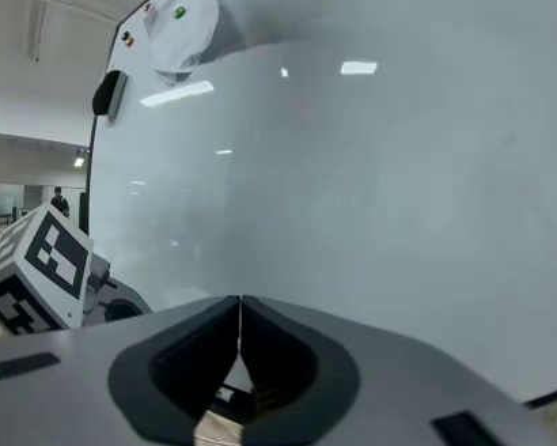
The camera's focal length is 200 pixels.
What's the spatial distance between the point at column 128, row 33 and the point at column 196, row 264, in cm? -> 65.2 centimeters.
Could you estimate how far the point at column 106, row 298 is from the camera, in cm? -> 15.7 centimeters.
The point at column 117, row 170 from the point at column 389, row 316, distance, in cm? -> 50.2 centimeters.
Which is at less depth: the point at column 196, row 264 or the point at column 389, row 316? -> The point at column 389, row 316.
